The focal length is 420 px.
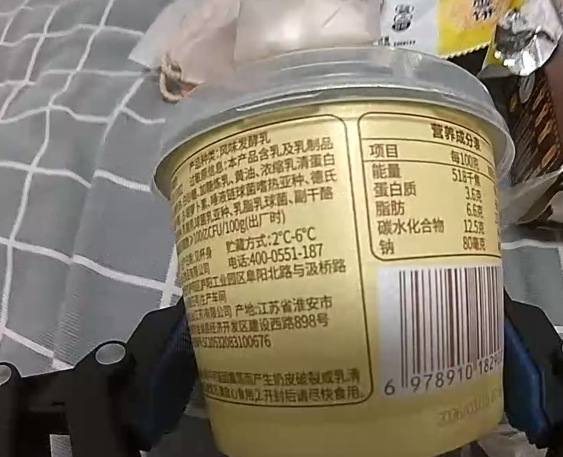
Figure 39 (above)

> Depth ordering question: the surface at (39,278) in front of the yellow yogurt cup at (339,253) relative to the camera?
no
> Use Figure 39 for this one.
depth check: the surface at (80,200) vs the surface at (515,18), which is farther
the surface at (80,200)
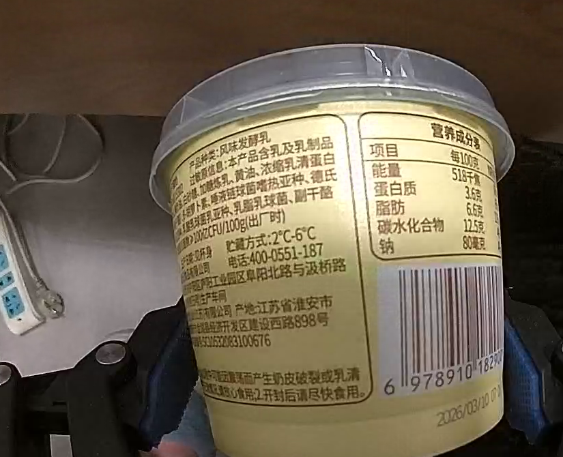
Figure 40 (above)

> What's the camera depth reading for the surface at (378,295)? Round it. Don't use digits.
six centimetres
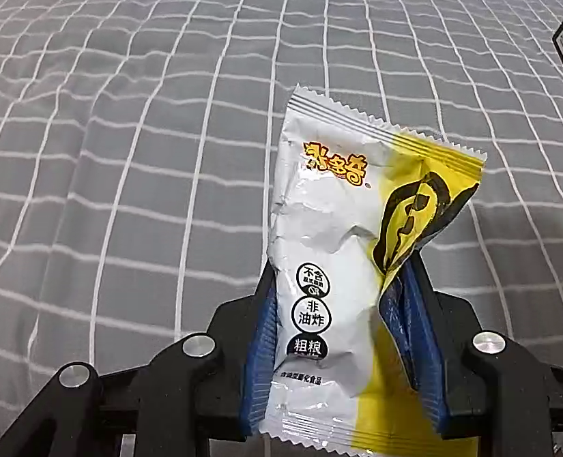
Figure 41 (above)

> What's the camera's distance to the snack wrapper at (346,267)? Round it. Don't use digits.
eleven centimetres
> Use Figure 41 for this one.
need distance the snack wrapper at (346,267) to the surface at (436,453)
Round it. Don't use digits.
five centimetres
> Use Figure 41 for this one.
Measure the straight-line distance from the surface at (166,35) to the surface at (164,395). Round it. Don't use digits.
thirty-nine centimetres
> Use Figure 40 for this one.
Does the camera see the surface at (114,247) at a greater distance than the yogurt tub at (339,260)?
yes
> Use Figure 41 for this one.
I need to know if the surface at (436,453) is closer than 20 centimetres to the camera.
yes
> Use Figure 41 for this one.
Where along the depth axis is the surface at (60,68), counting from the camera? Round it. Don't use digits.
thirty-four centimetres
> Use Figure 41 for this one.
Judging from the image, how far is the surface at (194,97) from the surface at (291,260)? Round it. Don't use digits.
twenty-five centimetres
